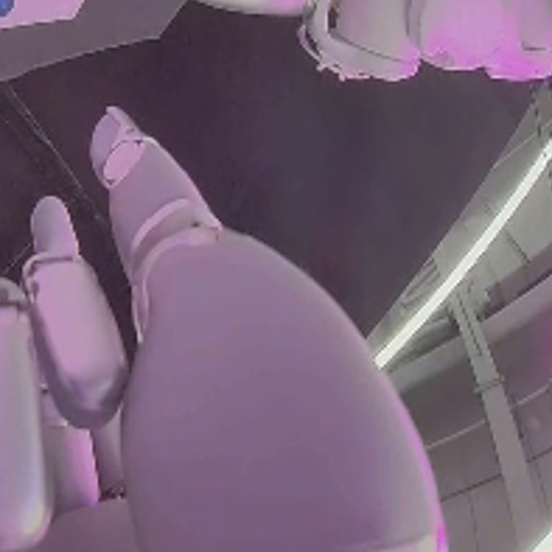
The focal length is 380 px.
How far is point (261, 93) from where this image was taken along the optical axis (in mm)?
1105

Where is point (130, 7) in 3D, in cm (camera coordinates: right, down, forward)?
(-20.1, -33.0, 48.5)

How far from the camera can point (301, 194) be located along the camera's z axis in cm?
123.7

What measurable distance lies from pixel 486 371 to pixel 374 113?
78.31 inches

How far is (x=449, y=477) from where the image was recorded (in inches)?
104.87

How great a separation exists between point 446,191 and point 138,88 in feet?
3.718

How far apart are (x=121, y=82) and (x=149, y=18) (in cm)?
40.7

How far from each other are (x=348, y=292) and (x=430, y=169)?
468 millimetres

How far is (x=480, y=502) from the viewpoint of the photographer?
2503 mm

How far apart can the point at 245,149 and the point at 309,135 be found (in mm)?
210

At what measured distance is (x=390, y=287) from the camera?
1.432 meters

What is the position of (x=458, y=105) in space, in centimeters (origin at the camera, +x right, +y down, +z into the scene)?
(69.7, -48.7, 131.3)

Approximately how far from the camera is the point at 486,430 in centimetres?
256.5

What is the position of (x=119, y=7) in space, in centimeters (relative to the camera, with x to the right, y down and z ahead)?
(-20.2, -30.6, 44.4)

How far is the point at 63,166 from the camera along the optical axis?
0.904 metres

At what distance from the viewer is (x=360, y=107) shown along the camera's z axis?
120.6 cm

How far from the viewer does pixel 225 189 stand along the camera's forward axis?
3.817ft
